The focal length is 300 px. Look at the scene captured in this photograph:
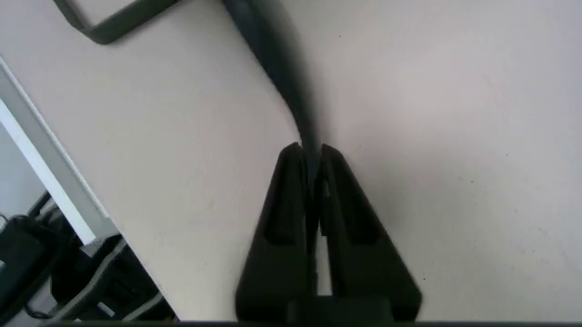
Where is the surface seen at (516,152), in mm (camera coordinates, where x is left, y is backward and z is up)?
(-103, -133, 6)

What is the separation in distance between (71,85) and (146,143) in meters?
0.04

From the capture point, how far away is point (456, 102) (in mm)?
132

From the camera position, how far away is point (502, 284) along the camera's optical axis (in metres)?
0.13

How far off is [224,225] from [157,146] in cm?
4.5

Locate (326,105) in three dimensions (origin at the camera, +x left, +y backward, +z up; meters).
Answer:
(-0.017, -0.130, 0.026)

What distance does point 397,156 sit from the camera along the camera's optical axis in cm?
13.1

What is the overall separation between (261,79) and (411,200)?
0.08 meters

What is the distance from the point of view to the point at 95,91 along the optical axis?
0.13 metres

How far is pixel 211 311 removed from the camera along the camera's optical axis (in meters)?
0.13

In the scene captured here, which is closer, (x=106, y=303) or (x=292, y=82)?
(x=292, y=82)

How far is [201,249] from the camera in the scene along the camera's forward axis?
0.421 ft

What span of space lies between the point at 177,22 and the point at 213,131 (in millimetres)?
50

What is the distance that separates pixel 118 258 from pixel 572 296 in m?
0.79

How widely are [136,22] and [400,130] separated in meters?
0.12

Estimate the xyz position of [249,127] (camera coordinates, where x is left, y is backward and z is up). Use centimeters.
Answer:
(1.7, -12.9, 1.6)

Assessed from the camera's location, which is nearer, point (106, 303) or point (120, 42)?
point (120, 42)

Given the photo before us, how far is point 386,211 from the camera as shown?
0.13 metres

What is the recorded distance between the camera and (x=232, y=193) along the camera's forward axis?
129mm

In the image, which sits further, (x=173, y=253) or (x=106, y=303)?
(x=106, y=303)

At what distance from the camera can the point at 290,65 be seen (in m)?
0.13
